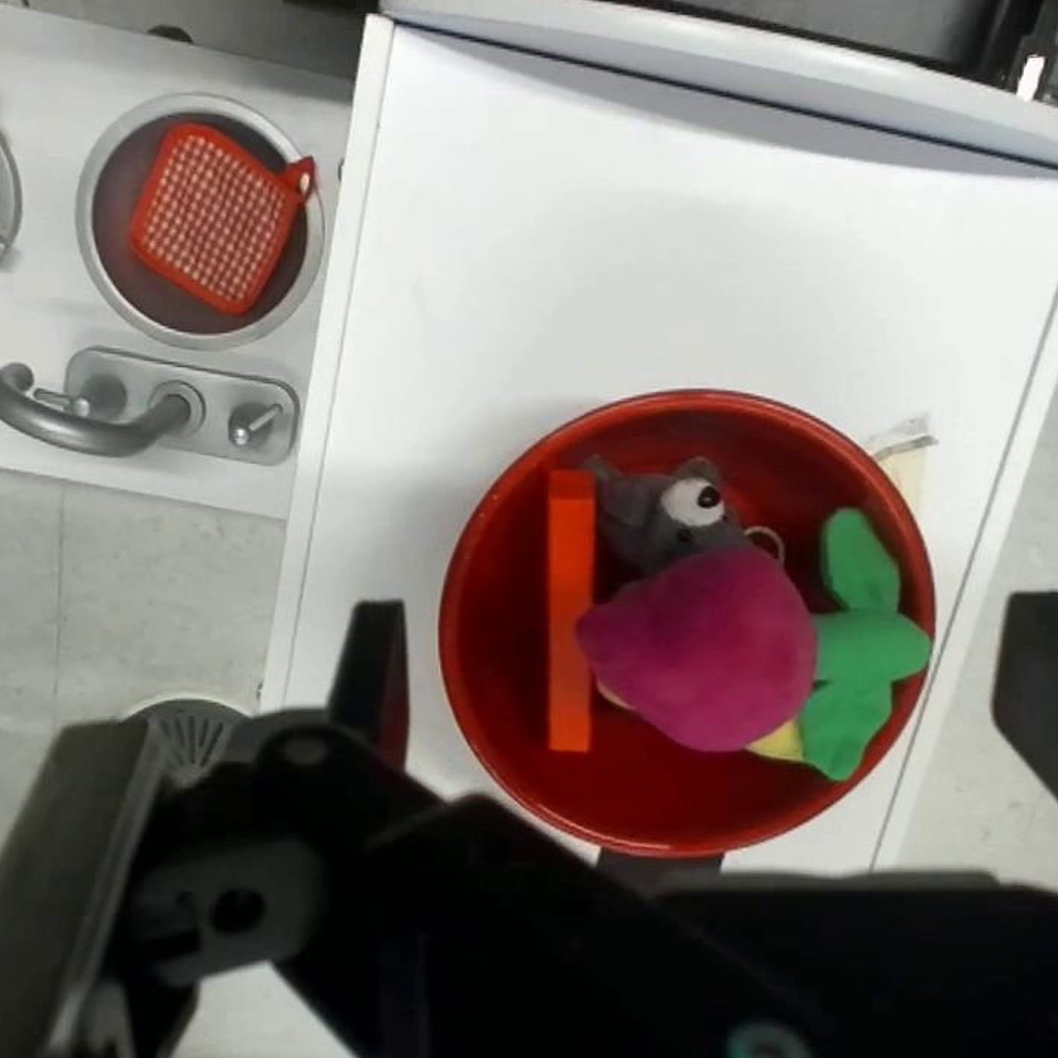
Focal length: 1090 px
Operator: the red checked potholder @ column 219, row 205 broader than 81 mm
Yes or no?
Robot: Yes.
Operator: Which is further into the scene, the red checked potholder @ column 219, row 205 or the red bowl @ column 661, row 800?
Robot: The red checked potholder.
Operator: Please tell me the depth of the grey toy @ column 667, row 520 as seen from the camera.
Robot: 349 mm.
